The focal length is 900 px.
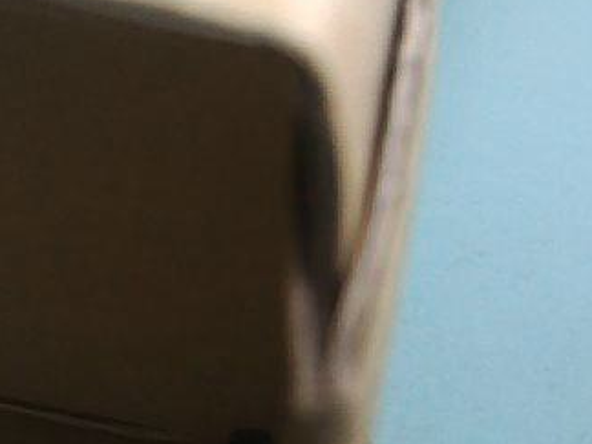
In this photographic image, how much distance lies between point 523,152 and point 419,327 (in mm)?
99

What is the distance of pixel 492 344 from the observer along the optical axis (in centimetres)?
28.9

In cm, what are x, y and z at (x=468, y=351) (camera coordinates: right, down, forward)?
(5.5, 4.1, 28.6)

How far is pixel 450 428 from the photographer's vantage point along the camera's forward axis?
26.7cm

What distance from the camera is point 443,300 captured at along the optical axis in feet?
0.978

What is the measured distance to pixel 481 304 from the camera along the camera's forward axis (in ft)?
0.982

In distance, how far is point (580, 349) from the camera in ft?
0.958

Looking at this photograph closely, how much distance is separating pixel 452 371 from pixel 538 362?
29mm

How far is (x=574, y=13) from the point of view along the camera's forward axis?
0.418 m

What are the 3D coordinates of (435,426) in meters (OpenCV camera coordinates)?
(0.041, 0.061, 0.266)

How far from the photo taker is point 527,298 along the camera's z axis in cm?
30.4

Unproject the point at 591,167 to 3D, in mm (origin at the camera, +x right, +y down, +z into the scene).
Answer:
(113, -21, 351)

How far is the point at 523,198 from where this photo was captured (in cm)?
33.5

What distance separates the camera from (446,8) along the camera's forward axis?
408mm
